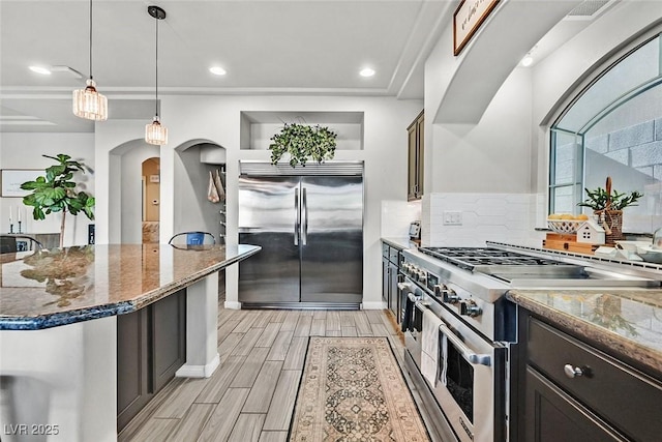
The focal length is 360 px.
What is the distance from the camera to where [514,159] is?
122 inches

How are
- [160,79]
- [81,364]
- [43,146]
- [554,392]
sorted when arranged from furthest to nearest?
[43,146] > [160,79] > [81,364] > [554,392]

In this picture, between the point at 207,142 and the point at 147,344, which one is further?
the point at 207,142

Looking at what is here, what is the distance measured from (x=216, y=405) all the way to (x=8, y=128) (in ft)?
22.6

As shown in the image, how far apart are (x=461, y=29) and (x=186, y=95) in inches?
138

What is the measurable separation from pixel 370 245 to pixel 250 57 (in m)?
2.57

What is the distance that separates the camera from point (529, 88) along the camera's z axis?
310cm

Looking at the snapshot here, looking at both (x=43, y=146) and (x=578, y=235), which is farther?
(x=43, y=146)

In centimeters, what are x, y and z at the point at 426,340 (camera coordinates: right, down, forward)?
(52, 65, 195)

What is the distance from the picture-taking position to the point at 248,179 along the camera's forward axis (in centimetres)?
432

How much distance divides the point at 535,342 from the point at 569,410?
222 mm

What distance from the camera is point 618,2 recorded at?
2.16 meters

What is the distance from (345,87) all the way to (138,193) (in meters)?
4.44

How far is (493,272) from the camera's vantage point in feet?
5.26

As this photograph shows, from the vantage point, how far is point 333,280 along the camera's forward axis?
4.36 meters

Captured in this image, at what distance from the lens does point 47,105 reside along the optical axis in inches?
194

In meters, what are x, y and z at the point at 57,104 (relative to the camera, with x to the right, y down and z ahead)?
(-3.76, -1.61, 4.90)

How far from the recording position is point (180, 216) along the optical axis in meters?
4.92

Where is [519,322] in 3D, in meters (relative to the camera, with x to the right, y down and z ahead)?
(0.66, 0.35, 1.25)

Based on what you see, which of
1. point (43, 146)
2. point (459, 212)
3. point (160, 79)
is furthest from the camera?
point (43, 146)

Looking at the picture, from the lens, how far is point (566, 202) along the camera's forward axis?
9.21 ft

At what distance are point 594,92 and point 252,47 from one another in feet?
9.24
